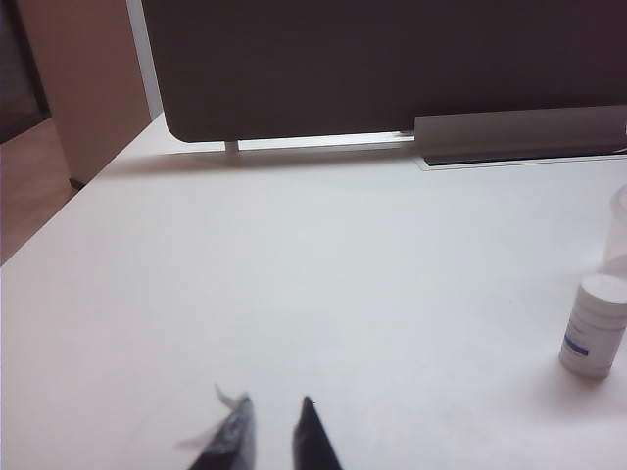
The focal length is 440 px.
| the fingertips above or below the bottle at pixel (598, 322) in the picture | below |
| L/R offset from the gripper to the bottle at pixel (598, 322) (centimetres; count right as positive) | 18.1 |
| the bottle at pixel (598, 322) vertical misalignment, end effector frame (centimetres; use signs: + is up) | -10.5 |
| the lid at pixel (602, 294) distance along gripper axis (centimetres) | 16.3 |
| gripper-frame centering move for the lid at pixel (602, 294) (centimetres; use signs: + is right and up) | (18.2, -8.7) |
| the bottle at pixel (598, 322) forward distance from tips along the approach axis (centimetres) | 15.7 |
